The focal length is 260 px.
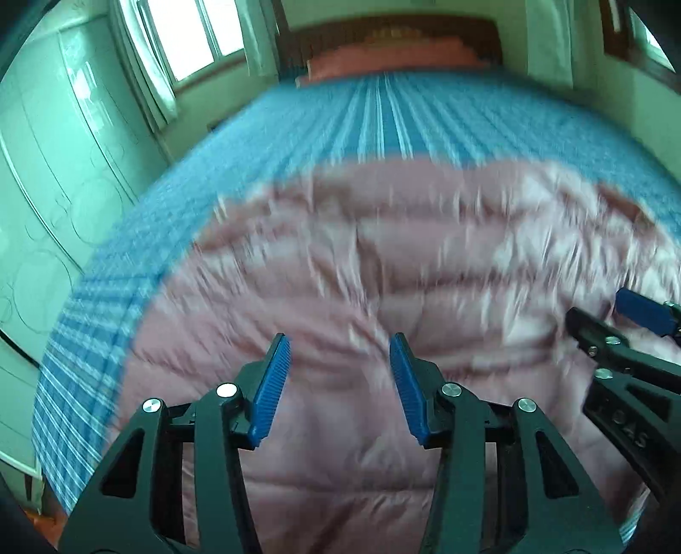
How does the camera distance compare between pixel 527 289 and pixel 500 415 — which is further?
pixel 527 289

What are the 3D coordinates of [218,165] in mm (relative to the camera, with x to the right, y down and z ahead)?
(-240, -220, 448)

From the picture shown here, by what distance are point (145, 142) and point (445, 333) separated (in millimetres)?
2509

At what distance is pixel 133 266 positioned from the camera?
0.969 feet

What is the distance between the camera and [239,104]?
1.497 m

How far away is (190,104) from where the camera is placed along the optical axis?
57.73 inches

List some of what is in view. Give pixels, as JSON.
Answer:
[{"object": "pink quilted puffer jacket", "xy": [383, 272]}]

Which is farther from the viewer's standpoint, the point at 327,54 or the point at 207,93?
the point at 207,93

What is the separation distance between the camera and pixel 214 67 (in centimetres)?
127.4

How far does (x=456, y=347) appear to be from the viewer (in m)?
0.140

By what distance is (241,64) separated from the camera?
1276mm

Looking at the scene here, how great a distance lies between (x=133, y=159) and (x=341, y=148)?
83.95 inches

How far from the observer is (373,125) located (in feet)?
1.388

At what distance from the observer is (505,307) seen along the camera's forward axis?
0.143 metres

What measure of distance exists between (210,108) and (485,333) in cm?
217.5

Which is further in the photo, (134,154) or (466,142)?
(134,154)

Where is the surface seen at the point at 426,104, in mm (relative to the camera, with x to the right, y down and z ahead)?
(199, -397, 484)
